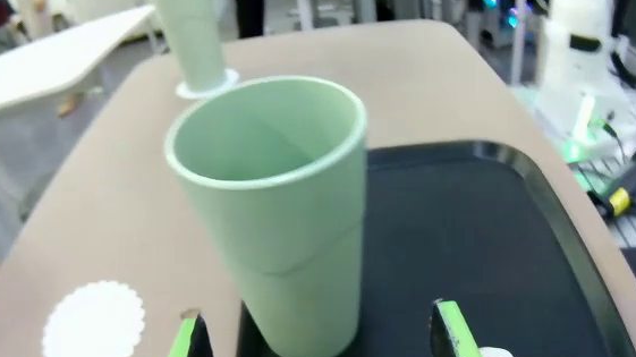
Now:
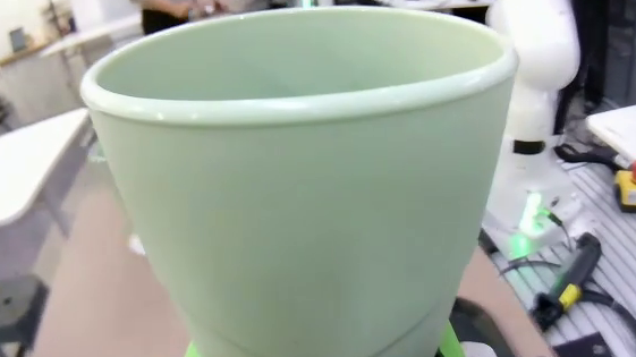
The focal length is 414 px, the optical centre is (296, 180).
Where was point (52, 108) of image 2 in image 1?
hidden
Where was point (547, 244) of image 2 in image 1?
[599, 155]
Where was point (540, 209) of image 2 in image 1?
[594, 117]
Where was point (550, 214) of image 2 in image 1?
[605, 125]
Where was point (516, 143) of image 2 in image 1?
[572, 37]
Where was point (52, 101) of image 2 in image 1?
hidden
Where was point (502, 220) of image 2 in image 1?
[556, 124]
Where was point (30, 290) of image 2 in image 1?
hidden
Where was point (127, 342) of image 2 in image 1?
[150, 163]
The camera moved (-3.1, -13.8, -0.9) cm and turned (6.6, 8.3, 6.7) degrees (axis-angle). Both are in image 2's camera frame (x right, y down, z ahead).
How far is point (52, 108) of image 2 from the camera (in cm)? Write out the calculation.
Match in image 1: hidden, so can't triangulate
Depth ≈ 339.1 cm
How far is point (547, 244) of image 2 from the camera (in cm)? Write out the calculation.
Match in image 1: (599, 155)
Lens distortion: too large to triangulate
Depth ≈ 63.2 cm
